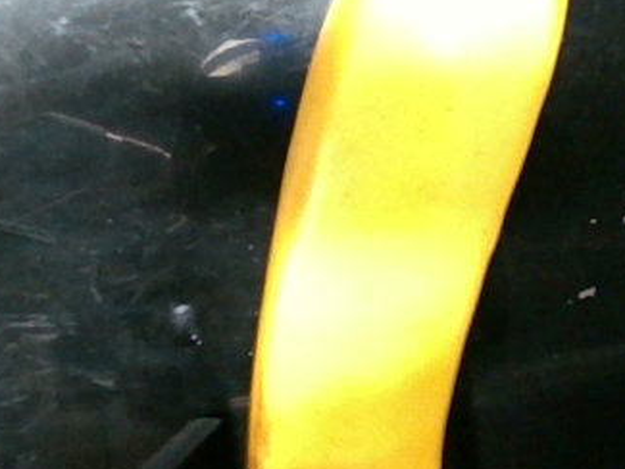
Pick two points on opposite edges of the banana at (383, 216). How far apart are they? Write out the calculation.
Real size ≈ 3.4 cm
Endpoints: (279, 198), (497, 236)
Apparent size = √((497 − 279)² + (236 − 198)²) = 221 px
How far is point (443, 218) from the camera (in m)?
0.108
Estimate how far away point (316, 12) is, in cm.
13.6
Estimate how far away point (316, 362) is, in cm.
11.0
